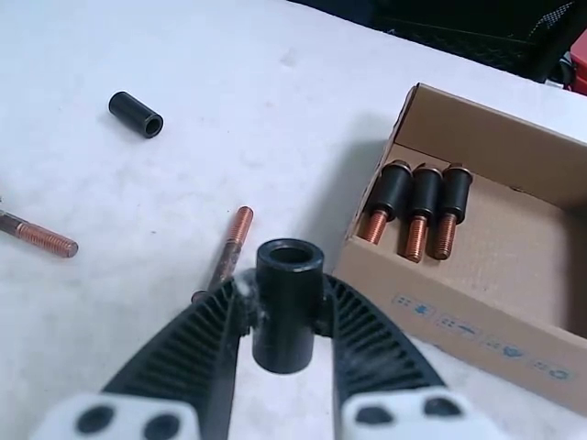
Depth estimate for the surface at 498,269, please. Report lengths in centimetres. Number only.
23.5

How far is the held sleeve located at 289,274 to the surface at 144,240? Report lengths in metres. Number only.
0.135

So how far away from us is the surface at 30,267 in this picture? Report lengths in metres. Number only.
0.207

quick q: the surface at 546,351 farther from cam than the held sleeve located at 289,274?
yes

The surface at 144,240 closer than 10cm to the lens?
no

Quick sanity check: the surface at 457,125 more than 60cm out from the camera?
no

